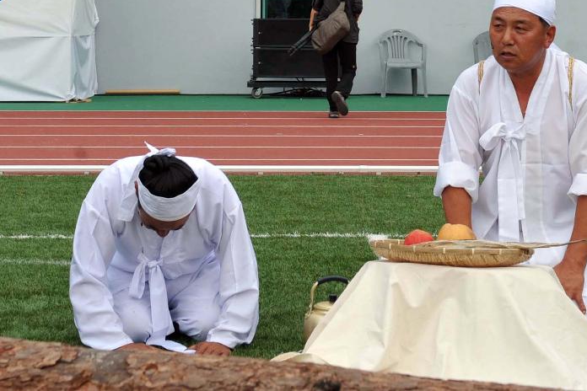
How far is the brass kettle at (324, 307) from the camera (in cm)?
437.1
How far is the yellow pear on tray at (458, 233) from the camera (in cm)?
382.6
